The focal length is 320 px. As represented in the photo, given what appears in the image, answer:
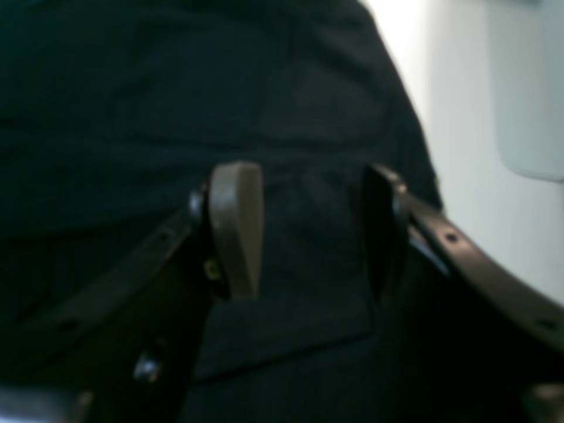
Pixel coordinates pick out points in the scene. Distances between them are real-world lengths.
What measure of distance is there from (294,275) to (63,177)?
0.561 feet

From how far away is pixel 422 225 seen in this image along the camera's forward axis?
0.266ft

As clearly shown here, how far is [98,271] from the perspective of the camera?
214 millimetres

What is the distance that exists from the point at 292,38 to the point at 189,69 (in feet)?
0.302

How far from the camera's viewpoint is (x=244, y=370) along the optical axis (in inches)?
7.84

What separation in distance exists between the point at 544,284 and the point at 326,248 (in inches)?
6.71

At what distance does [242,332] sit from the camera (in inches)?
8.10

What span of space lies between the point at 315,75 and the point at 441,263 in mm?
237

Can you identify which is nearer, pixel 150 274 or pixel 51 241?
pixel 150 274

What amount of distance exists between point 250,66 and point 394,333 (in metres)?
0.234

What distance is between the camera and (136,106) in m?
0.252

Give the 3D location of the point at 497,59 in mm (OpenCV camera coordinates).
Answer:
(209, -148, 293)

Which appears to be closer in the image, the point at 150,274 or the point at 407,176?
the point at 150,274

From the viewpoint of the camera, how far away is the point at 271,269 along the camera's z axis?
8.65 inches

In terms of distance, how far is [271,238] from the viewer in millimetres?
226

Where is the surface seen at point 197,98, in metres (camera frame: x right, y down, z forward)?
(-0.065, -0.087, 0.257)

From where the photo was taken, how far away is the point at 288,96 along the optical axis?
10.37 inches

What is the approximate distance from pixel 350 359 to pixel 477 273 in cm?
16.3

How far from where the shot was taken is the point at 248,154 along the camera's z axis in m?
0.245

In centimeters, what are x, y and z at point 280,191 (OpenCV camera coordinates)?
(0.0, -1.5, 23.8)

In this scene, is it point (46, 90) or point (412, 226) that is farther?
point (46, 90)
